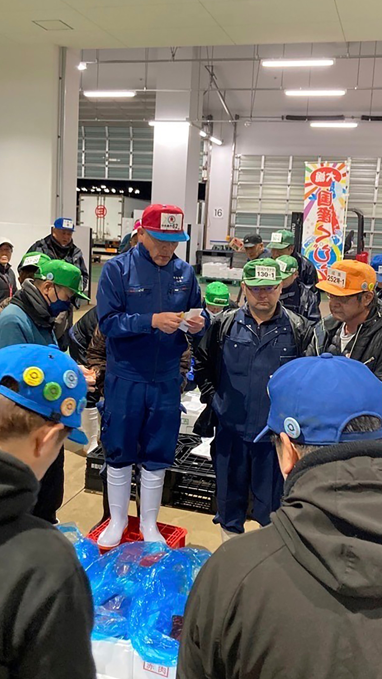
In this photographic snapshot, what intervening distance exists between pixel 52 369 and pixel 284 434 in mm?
555

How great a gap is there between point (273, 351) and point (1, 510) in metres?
1.98

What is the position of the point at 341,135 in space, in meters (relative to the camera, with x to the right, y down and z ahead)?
(4.73, -6.41, 17.59)

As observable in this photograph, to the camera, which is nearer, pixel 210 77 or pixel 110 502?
pixel 110 502

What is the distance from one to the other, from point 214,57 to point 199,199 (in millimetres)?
5541

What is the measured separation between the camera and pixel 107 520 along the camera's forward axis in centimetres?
338

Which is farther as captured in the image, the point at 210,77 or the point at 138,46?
the point at 210,77

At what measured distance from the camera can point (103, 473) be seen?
3522mm

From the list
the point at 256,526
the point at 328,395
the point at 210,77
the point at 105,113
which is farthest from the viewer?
the point at 105,113

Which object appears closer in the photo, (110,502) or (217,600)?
(217,600)

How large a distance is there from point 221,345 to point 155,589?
1186mm

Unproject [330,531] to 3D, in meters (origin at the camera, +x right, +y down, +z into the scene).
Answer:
(0.22, 0.30, 0.91)

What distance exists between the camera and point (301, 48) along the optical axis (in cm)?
1439

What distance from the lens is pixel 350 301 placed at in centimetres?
288

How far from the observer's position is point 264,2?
559 centimetres

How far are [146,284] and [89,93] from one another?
9558mm

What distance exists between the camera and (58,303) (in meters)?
2.85

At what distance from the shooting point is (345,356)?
2905 millimetres

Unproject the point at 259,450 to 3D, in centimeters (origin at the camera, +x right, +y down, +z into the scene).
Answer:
(34, 54, 280)

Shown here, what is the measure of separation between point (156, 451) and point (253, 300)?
978mm

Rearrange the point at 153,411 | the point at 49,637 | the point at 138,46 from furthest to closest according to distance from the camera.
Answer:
the point at 138,46 > the point at 153,411 > the point at 49,637

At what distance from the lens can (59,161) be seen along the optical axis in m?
7.65

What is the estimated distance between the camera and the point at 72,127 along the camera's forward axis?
25.6ft
